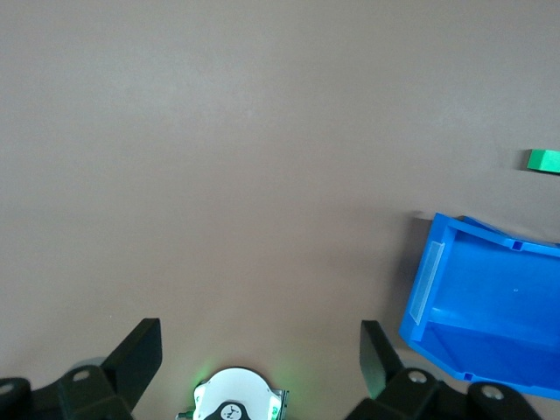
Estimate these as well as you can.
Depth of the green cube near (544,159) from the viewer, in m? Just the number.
0.565
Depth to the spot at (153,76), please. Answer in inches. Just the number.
23.7
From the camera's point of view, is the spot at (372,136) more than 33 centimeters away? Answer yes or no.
Yes
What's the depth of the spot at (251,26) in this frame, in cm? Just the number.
57.6
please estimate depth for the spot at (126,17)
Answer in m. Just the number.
0.583
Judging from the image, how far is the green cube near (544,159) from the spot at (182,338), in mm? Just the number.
751
